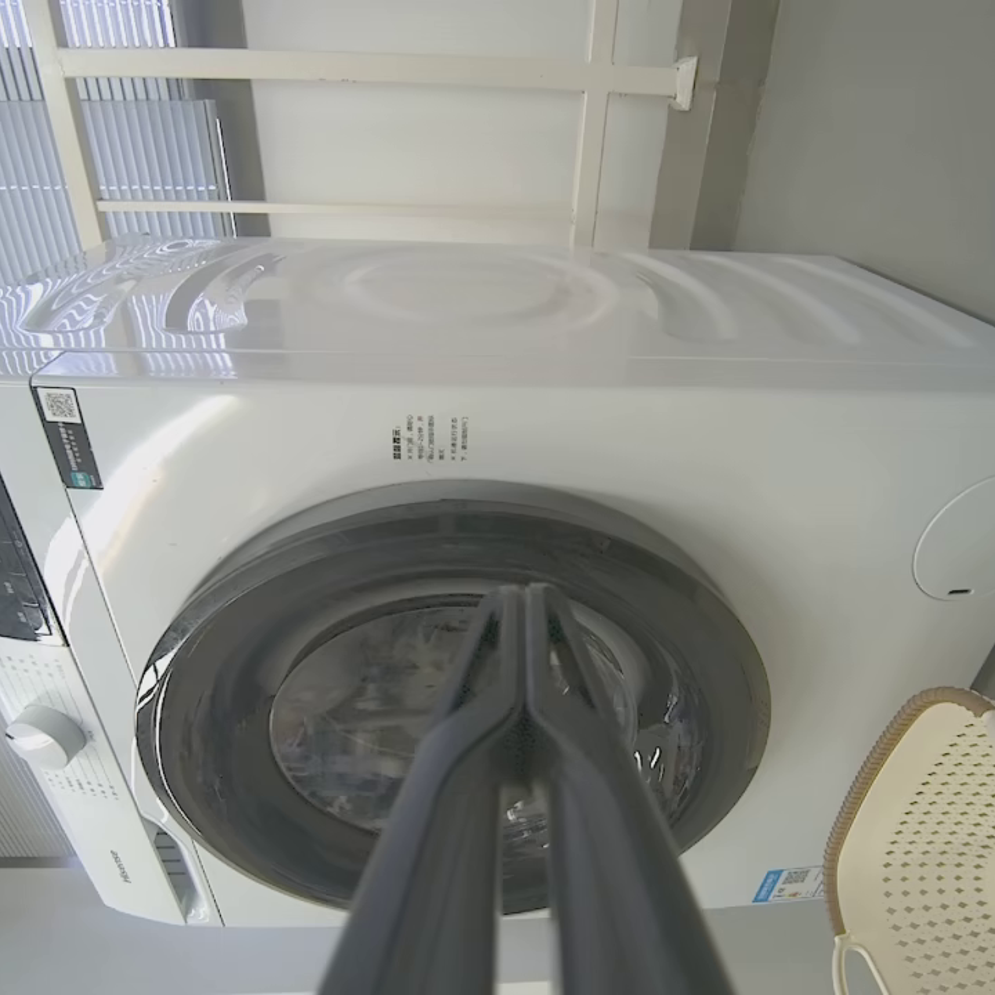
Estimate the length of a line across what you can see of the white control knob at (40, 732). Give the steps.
Real size ~ 5.1 cm
Edge pixels: (21, 713), (69, 761)
Size in pixels = sqrt((69 - 21)**2 + (761 - 713)**2) = 68 px
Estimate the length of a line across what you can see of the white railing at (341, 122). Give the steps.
Real size ~ 79.4 cm
Edge pixels: (51, 122), (605, 122)
Size in pixels = 605 - 51 = 554 px
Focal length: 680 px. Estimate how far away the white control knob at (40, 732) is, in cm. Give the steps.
Distance = focal length * real size / size in pixels = 680 * 5.1 / 68 = 51.0 cm
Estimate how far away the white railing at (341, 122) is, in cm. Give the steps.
Distance = focal length * real size / size in pixels = 680 * 79.4 / 554 = 97.5 cm
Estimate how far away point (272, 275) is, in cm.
54.3
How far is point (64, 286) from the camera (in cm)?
51.0
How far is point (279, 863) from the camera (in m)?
0.55
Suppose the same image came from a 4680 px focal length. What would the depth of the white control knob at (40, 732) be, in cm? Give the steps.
Distance = focal length * real size / size in pixels = 4680 * 5.1 / 68 = 351.0 cm
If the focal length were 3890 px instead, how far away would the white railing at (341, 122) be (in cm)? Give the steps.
Distance = focal length * real size / size in pixels = 3890 * 79.4 / 554 = 557.5 cm
